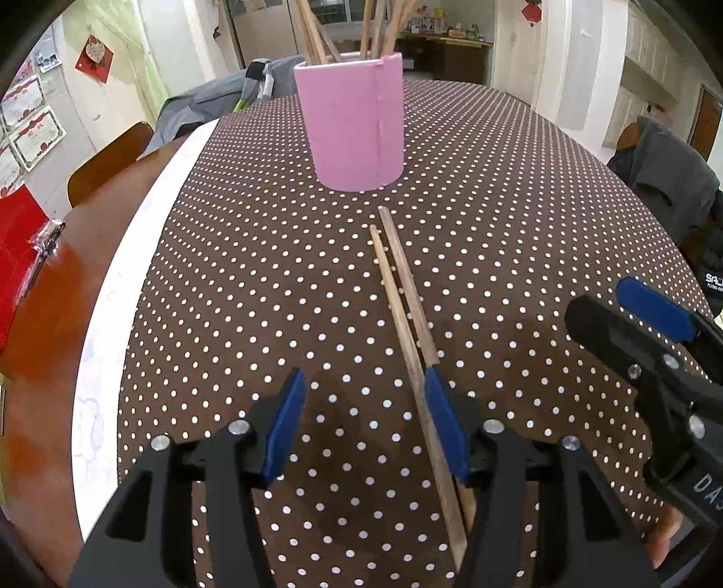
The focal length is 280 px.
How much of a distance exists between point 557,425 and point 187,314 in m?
0.24

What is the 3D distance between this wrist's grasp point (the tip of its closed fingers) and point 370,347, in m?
0.02

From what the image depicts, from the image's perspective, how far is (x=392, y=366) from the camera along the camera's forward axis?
139mm

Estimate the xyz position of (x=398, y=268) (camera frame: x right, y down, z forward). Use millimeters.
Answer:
(21, -21, 169)

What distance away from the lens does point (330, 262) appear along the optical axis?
18.0 cm

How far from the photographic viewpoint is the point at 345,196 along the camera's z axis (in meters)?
0.22

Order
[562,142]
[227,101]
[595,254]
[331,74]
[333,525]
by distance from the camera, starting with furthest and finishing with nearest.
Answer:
[227,101]
[562,142]
[595,254]
[331,74]
[333,525]

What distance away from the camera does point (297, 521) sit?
99 millimetres

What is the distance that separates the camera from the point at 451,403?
8.8 centimetres

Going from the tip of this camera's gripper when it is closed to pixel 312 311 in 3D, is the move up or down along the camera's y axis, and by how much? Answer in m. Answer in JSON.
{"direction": "up", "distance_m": 0.029}

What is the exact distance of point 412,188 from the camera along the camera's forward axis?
0.22m

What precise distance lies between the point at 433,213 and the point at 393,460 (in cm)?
16.8

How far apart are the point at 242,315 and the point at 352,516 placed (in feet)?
0.43

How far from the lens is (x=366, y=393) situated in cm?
13.3

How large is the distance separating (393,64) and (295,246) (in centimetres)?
15.0

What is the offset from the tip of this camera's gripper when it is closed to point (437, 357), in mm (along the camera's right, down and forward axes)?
(38, -7, 6)

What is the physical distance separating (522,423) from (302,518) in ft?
0.39

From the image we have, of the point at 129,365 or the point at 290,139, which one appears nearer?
the point at 129,365

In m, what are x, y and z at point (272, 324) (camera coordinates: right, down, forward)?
(-0.054, 0.013, 0.159)

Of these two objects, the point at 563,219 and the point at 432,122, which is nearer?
the point at 563,219

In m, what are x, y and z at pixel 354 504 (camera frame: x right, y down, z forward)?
(-0.005, 0.093, 0.103)

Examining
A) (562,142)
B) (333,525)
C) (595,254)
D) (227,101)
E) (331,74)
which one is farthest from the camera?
(227,101)

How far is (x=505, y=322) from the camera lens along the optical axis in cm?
14.6

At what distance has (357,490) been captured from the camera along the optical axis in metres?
0.11

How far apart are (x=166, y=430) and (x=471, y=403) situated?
16.7cm

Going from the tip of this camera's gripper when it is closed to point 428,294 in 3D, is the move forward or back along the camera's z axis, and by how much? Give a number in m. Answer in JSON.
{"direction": "forward", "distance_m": 0.030}

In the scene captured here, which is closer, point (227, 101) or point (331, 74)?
point (331, 74)
